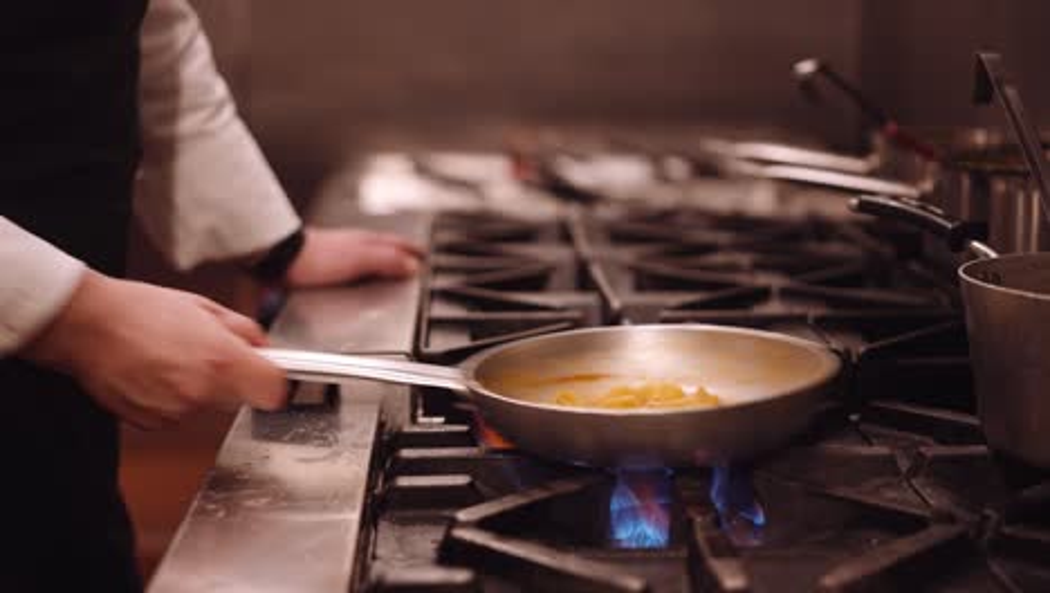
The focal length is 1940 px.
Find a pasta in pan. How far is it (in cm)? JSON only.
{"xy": [640, 396], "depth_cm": 128.3}
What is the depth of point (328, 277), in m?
1.83
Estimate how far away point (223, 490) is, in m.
1.21
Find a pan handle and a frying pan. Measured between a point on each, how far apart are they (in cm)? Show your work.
Pan handle: pixel (364, 369), depth ≈ 129.1 cm
Frying pan: pixel (620, 358), depth ≈ 141.5 cm
Offset across the image ≈ 17.6 cm
Depth offset = 141.5 - 129.1 = 12.4 cm
Distance = √(offset across the image² + depth offset²) = √(17.6² + 12.4²) = 21.5 cm
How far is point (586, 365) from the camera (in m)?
1.41
